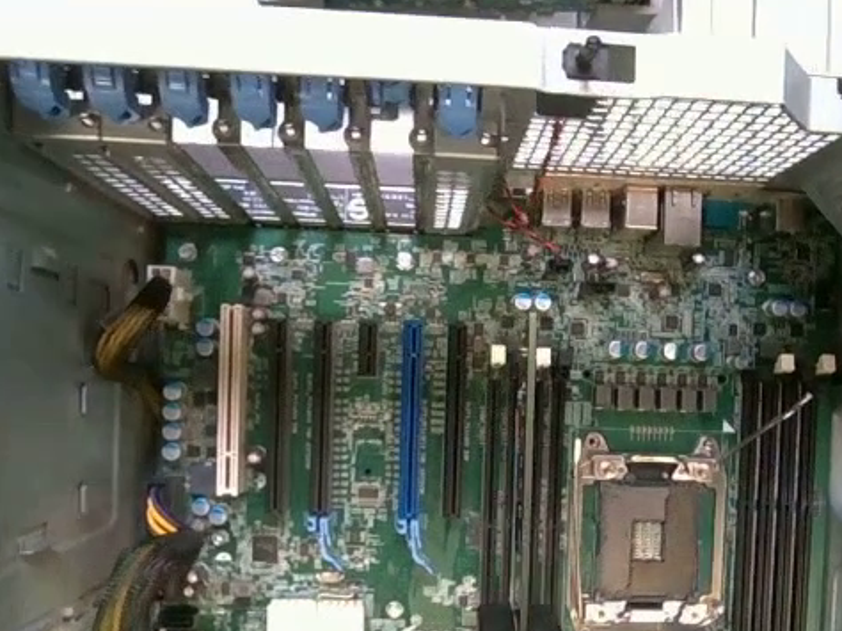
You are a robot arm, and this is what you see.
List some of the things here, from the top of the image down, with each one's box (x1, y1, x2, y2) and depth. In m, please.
1. yellow black cable bundle: [94, 277, 172, 416]; 0.256 m
2. blue expansion slot: [396, 320, 433, 574]; 0.325 m
3. black memory slot: [268, 320, 295, 515]; 0.319 m
4. black memory slot: [309, 322, 334, 515]; 0.322 m
5. black memory slot: [357, 322, 378, 377]; 0.320 m
6. black memory slot: [442, 323, 469, 519]; 0.323 m
7. black memory slot: [501, 350, 522, 601]; 0.333 m
8. black memory slot: [540, 364, 568, 606]; 0.326 m
9. black memory slot: [480, 368, 503, 603]; 0.331 m
10. yellow black cable bundle: [146, 485, 183, 537]; 0.291 m

